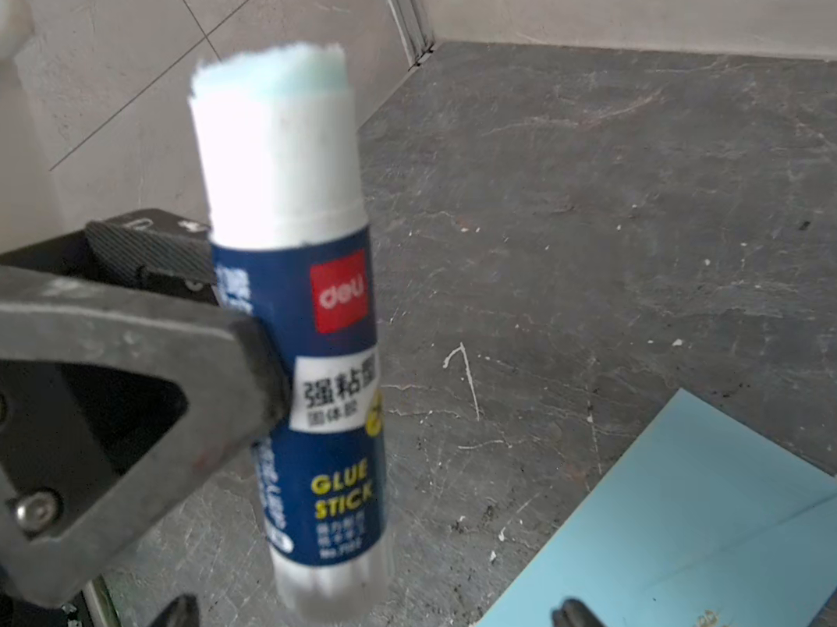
**Question:** Reading the camera's view from left to right, is the gripper reached before the light blue envelope?
Options: no | yes
**Answer:** yes

**Question:** Would you disagree or agree with calling it a mistake to say the light blue envelope is right of the gripper from the camera's view?
Options: disagree | agree
**Answer:** disagree

